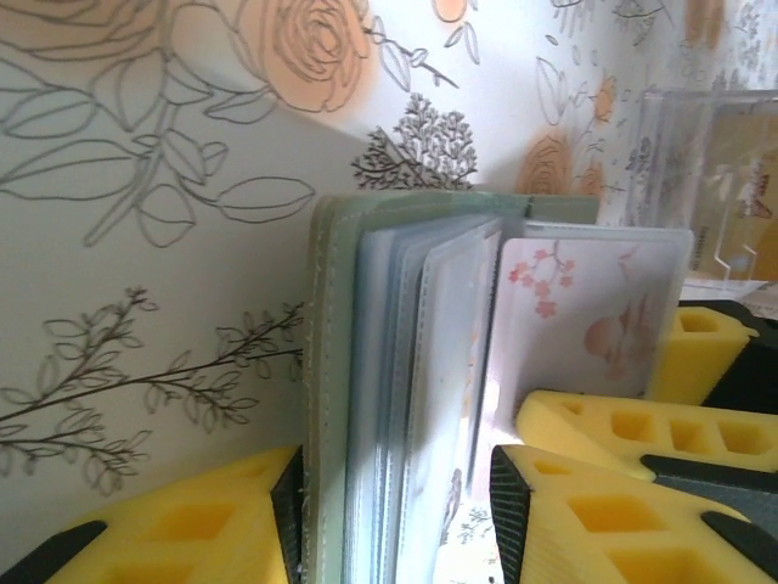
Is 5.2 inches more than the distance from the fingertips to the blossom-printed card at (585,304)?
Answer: yes
